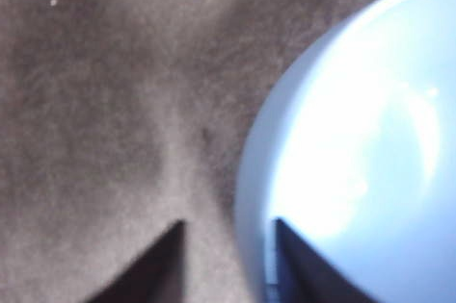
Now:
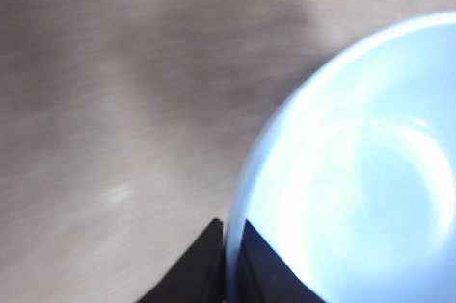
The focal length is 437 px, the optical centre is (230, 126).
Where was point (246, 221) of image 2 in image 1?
on the gripper
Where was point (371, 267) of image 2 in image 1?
out of view
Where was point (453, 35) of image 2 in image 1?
out of view
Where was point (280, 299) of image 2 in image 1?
on the gripper
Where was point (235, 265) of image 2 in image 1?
on the gripper
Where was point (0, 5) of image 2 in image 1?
out of view
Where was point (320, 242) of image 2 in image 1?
out of view
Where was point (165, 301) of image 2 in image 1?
on the gripper
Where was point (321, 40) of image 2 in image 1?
out of view
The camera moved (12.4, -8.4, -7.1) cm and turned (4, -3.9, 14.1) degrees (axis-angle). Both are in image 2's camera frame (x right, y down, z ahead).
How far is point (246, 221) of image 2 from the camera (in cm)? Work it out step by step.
Match in image 1: it moves with the camera, so can't triangulate
Estimated depth ≈ 11.9 cm
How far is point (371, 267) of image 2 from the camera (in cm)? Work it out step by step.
Match in image 1: out of view, so can't triangulate
Estimated depth ≈ 17.9 cm
